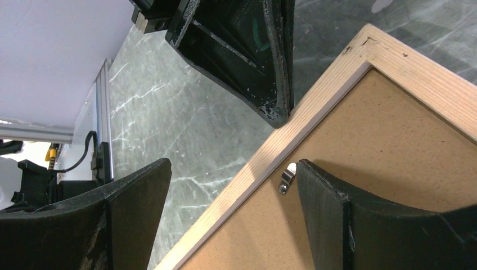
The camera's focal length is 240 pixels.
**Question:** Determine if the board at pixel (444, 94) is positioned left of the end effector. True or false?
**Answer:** False.

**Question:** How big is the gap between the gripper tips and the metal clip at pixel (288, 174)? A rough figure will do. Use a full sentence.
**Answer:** The gap from the gripper tips to the metal clip at pixel (288, 174) is around 4 centimetres.

